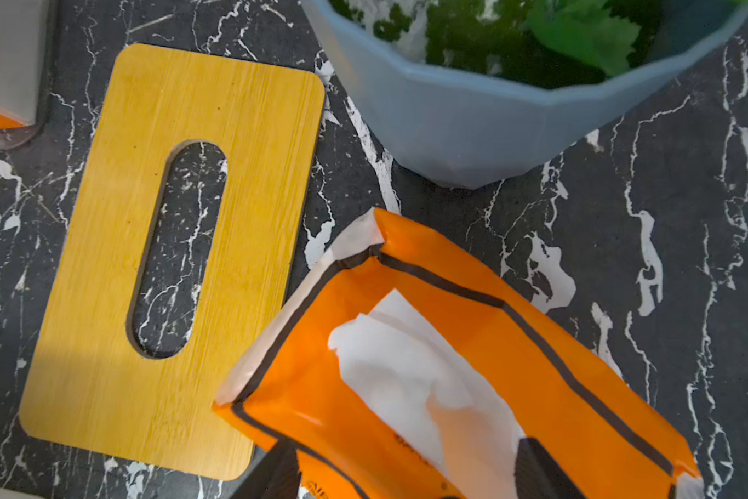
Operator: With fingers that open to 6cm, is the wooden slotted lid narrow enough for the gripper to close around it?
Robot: No
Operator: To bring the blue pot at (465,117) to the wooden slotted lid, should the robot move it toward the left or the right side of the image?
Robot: left
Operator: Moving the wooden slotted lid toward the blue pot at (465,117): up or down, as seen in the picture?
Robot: up
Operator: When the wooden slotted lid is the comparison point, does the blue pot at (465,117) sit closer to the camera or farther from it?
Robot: closer
